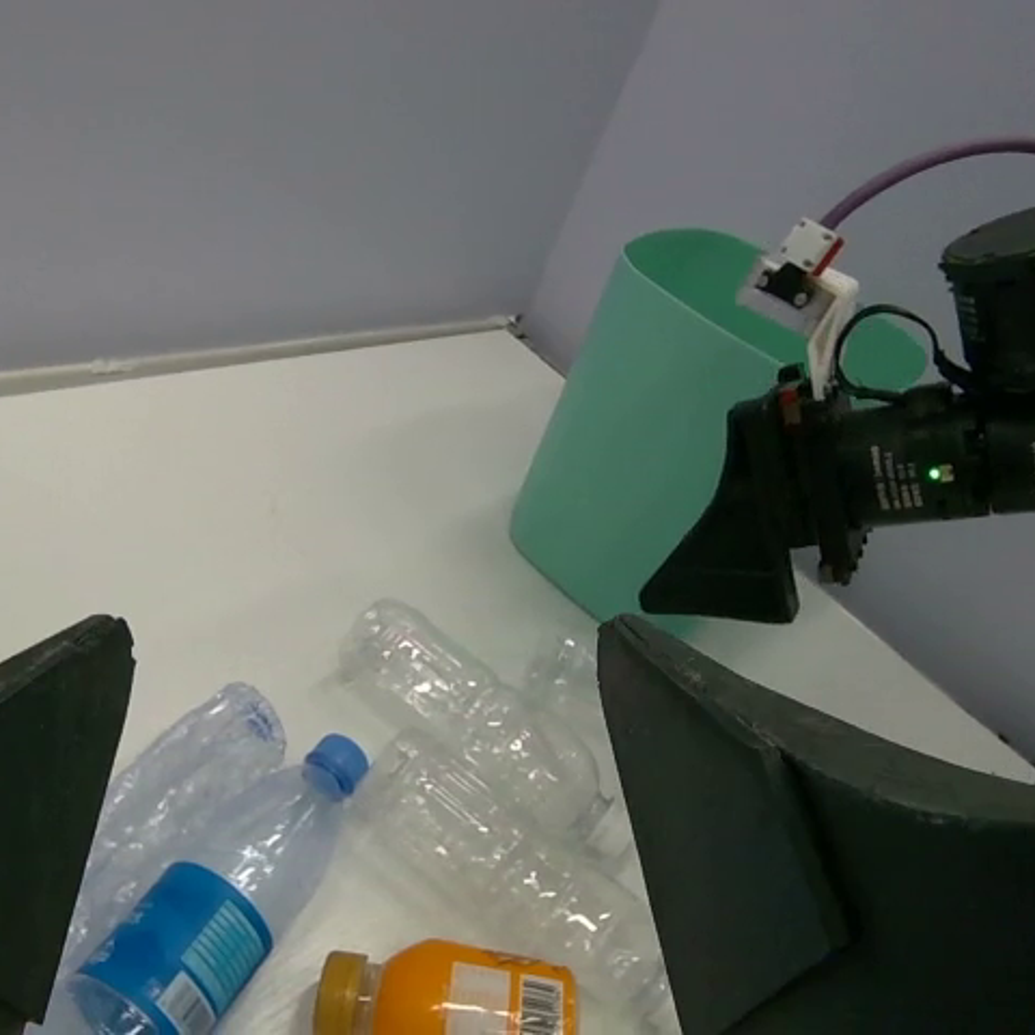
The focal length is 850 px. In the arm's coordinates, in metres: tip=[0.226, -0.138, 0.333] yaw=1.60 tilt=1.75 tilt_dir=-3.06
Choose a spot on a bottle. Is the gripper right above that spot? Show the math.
Bottle: pixel (440, 986)
Spot straight below the gripper: below the image
Offset right in the image ~ 0.103 m
Offset up in the image ~ 0.051 m
Image right, in the arm's axes = (cos(yaw), sin(yaw)) = (cos(1.60), sin(1.60)) = (-0.029, 1.000)
Image up, in the arm's axes = (-sin(yaw), cos(yaw)) = (-1.000, -0.029)
Move = offset right * image right + offset up * image up = 0.103 * (-0.029, 1.000) + 0.051 * (-1.000, -0.029) = (-0.054, 0.102) m
New position = tip + move = (0.226, -0.138) + (-0.054, 0.102) = (0.172, -0.036) m
Distance to move = sqrt((-0.054)**2 + 0.102**2) = 0.115 m
Lined up (within 0.02 m)? 0.115 >= 0.02, so no
